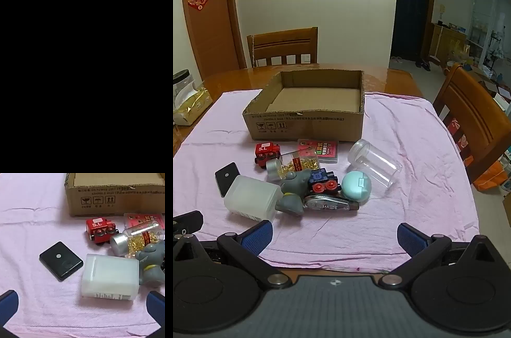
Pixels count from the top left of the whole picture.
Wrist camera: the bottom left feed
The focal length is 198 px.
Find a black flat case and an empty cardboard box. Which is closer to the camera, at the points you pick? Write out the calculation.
Black flat case: pixel (60, 260), depth ≈ 34.0 cm
Empty cardboard box: pixel (124, 197), depth ≈ 37.7 cm
Comparison: 34.0 < 37.7
Answer: black flat case
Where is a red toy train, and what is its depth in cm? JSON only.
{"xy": [101, 229], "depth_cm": 36.0}
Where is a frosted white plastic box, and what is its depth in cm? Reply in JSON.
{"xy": [109, 276], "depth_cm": 27.8}
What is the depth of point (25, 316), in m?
0.28
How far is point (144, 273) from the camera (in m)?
0.29
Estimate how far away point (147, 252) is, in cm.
29.3
